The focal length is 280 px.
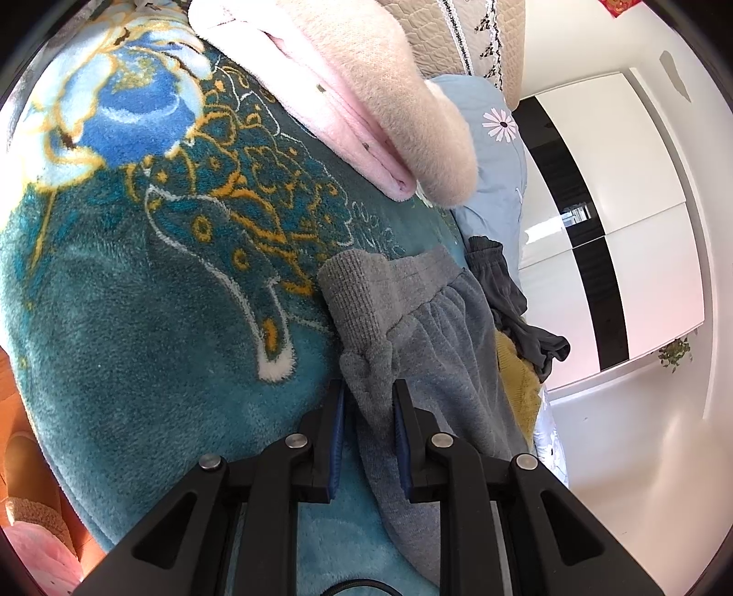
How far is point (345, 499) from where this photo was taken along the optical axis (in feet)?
0.347

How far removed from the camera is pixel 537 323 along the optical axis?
1.795 metres

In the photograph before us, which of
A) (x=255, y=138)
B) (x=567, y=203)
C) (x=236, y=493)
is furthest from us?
(x=567, y=203)

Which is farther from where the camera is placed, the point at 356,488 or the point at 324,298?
the point at 324,298

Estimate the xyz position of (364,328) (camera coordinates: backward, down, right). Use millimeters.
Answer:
(-131, 6, 0)

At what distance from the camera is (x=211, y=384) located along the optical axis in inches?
3.11

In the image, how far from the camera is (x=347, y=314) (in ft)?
0.435

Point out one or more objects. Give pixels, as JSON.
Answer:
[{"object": "grey trousers", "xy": [440, 339]}]

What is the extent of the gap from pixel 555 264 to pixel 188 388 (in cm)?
209.9

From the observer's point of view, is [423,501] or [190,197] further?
[190,197]

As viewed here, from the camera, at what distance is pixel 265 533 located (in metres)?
0.044

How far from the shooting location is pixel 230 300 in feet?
0.309

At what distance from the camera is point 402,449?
0.265ft

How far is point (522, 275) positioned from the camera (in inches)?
68.87

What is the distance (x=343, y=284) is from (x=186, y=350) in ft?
0.259

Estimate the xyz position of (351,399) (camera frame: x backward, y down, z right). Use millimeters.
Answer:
(-124, 39, -7)

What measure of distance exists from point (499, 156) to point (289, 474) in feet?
3.039

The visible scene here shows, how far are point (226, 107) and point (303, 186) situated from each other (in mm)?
74
